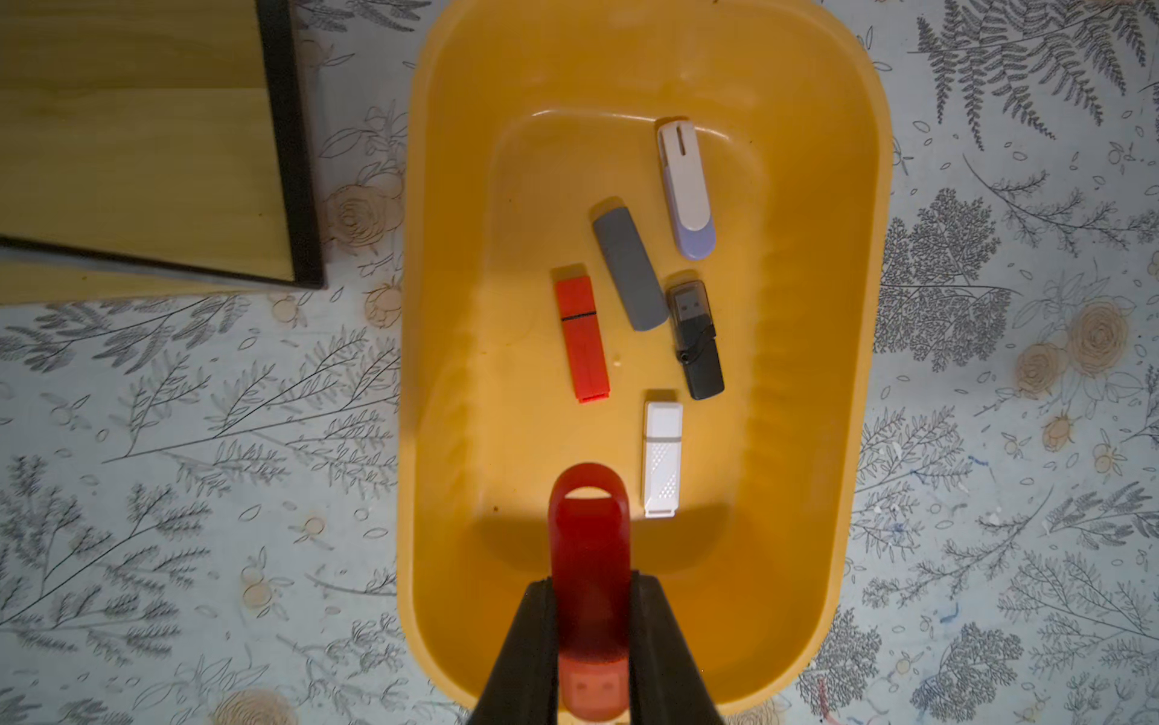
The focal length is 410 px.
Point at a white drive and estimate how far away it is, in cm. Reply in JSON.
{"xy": [663, 458], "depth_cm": 20.2}
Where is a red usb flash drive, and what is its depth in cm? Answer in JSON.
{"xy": [589, 533], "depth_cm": 8.2}
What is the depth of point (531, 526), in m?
0.203
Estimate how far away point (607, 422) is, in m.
0.202
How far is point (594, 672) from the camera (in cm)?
8.4
